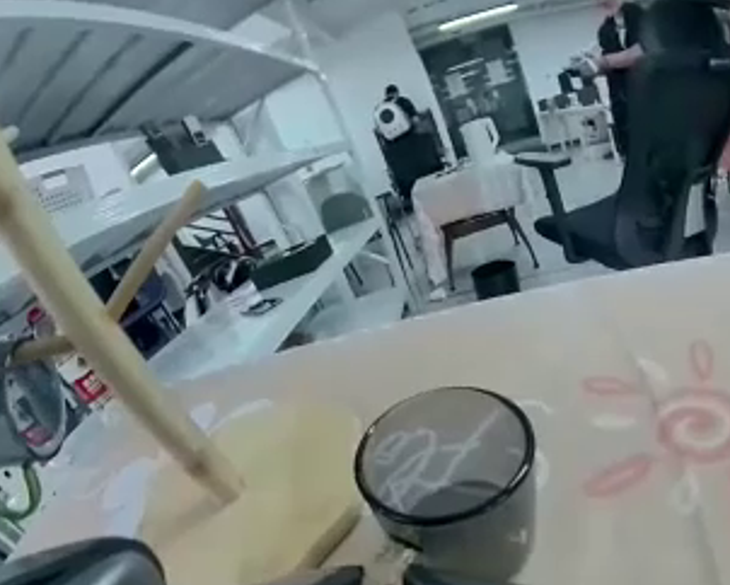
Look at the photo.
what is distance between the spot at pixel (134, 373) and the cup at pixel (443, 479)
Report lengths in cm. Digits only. 13.6
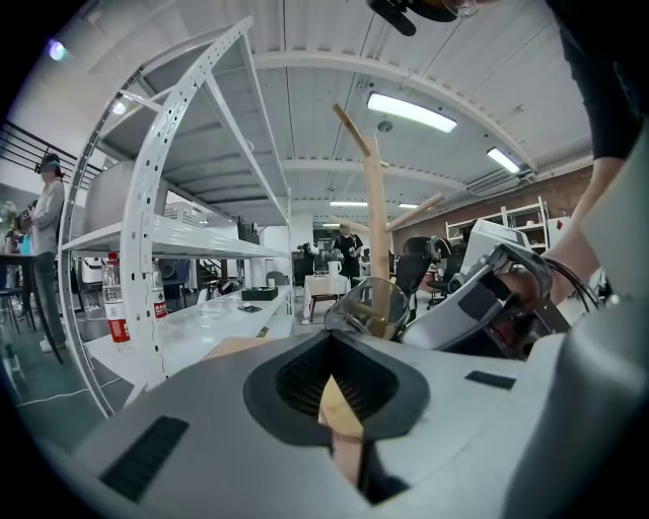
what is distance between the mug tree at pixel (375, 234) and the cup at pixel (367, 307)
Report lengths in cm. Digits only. 8.6
